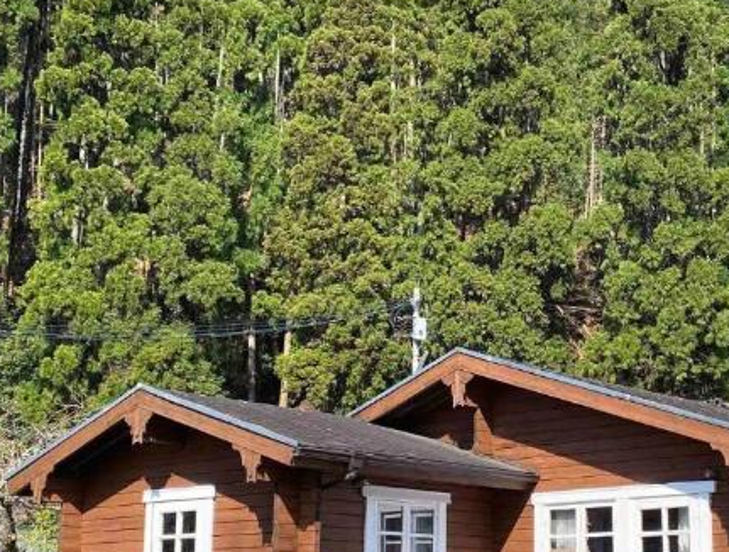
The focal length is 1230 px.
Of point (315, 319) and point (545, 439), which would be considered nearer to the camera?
point (545, 439)

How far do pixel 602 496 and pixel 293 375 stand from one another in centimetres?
1686

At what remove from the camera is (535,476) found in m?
13.3

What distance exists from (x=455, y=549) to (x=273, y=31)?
84.1ft

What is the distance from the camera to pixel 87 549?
14.3 metres

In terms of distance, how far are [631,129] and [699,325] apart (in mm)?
5920

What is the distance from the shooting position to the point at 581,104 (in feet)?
105

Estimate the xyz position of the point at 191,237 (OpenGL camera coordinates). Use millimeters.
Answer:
(-4235, 903, -31531)

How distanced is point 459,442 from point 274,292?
58.8ft

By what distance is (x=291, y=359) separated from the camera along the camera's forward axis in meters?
29.0

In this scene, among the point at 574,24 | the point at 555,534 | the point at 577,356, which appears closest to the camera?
the point at 555,534

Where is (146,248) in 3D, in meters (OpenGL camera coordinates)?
(-5.31, 0.64, -31.31)

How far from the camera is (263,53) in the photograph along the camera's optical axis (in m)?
36.1

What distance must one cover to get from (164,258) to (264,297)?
258cm

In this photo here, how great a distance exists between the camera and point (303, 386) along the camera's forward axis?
28973 millimetres

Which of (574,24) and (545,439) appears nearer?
(545,439)

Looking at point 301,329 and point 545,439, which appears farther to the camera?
point 301,329

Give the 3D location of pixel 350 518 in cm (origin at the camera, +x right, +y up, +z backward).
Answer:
(-14, -245, -1232)

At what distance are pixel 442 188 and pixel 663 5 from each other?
25.6 feet

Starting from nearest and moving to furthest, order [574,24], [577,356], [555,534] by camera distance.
[555,534], [577,356], [574,24]

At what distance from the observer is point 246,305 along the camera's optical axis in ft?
108

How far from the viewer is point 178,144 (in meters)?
32.8

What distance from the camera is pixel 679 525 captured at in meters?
11.9
